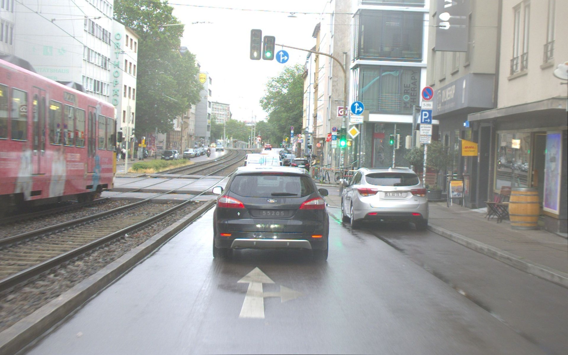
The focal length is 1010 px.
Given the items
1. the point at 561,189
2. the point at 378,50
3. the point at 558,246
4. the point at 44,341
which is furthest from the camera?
the point at 378,50

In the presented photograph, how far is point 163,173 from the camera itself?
73725 mm

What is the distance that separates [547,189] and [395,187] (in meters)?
3.98

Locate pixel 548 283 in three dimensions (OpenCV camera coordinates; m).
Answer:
(3.70, 1.52, 14.09)

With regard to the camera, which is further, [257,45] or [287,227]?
[257,45]

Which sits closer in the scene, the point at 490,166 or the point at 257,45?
the point at 490,166

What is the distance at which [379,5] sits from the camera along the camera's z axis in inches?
2405

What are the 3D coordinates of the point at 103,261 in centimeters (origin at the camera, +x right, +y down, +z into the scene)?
(-269, 131, 1530)

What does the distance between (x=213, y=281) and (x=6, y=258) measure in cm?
448

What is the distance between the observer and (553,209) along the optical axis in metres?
22.6

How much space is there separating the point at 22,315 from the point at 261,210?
5.81 meters

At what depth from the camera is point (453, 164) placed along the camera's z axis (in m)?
39.1

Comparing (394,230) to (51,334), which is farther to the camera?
(394,230)

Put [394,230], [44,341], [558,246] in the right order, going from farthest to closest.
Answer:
[394,230] > [558,246] > [44,341]

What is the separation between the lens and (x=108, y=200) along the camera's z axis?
35.8 m

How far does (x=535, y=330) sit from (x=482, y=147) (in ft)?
81.0

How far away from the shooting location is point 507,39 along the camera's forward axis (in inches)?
1174

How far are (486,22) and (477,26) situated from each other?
1.00 feet

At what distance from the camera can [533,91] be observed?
2599 centimetres

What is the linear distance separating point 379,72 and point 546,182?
3736 cm

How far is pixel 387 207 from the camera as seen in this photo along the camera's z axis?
76.8 feet

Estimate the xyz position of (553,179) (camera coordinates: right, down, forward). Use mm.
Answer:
(6666, 131, 24909)

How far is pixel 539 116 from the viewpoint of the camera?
22.3 metres
